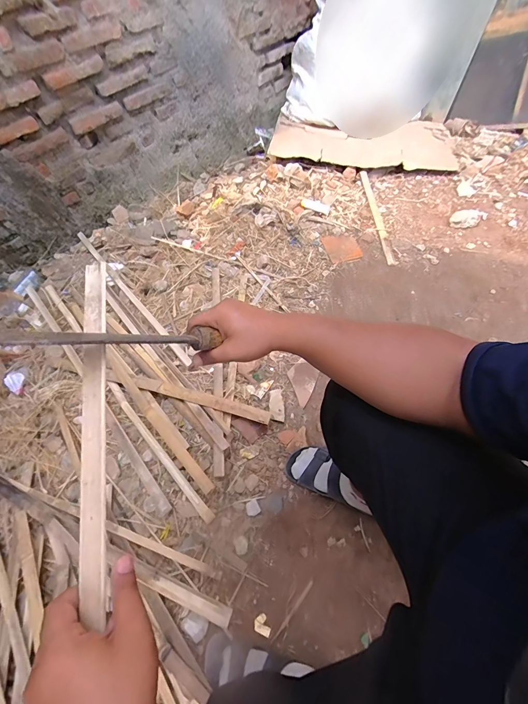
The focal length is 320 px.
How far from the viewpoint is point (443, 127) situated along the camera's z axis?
1.710 m

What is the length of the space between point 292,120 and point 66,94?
3.371ft

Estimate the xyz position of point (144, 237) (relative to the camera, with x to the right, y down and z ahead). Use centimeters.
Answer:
(-47.5, -45.5, 128.4)

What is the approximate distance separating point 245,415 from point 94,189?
1164mm

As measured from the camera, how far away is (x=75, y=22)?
105.9 centimetres

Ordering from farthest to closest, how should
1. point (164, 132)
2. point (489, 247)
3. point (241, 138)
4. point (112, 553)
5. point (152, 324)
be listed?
point (241, 138) → point (164, 132) → point (489, 247) → point (152, 324) → point (112, 553)

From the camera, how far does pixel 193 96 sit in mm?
1440

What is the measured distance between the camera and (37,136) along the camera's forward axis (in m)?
1.139

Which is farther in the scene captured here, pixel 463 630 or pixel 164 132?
pixel 164 132

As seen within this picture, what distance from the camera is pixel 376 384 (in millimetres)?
389

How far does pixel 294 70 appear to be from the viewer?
1.612 meters

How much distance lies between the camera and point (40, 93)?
109.0cm

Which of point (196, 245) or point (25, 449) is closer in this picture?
point (25, 449)

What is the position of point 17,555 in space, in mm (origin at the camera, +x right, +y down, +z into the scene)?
(-537, 444, 707)

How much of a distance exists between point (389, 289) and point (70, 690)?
3.729ft

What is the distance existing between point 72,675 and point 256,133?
6.535ft

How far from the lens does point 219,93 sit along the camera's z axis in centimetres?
150.4

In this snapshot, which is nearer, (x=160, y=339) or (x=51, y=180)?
(x=160, y=339)

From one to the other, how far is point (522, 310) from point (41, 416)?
1520 mm

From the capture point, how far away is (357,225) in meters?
1.333

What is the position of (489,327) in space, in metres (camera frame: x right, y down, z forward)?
(0.717, -0.078, 1.030)

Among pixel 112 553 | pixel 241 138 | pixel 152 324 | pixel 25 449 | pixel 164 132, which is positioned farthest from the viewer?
pixel 241 138

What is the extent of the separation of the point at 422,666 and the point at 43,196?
63.40 inches
